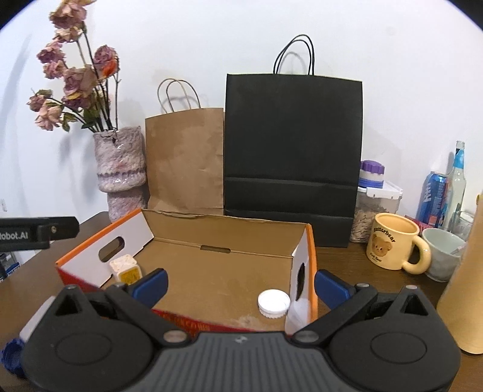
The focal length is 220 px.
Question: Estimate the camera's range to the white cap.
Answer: 26.7 centimeters.

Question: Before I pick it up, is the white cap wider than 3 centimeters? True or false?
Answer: True.

